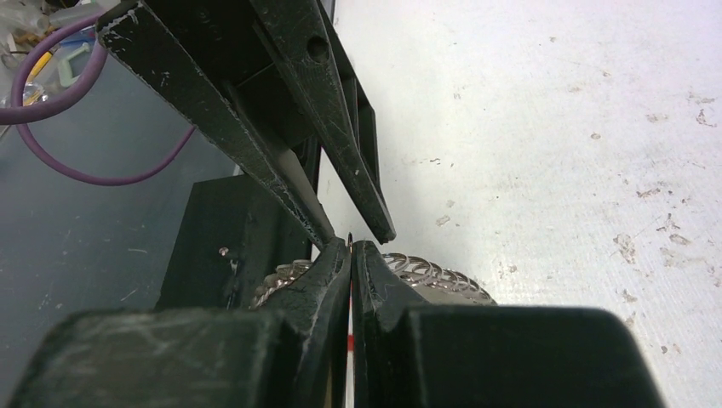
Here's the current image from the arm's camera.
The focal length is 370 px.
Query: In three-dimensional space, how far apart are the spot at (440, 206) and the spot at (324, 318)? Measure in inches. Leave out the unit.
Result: 9.4
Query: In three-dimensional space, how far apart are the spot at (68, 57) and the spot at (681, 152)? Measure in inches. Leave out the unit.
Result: 34.1
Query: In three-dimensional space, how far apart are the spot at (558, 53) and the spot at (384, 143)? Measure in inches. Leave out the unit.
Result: 7.8
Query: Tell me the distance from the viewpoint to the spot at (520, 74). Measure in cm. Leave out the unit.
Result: 36.0
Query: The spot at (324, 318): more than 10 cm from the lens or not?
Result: no
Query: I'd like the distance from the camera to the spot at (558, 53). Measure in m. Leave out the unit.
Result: 0.364
